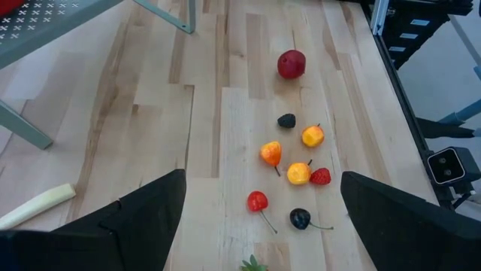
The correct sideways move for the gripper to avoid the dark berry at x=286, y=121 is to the left.
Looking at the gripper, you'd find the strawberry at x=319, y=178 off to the right in this shot.
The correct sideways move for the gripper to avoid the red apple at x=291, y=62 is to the left.
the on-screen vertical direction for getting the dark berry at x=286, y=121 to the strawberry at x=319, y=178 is down
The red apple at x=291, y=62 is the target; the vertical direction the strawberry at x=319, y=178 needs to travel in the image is up.
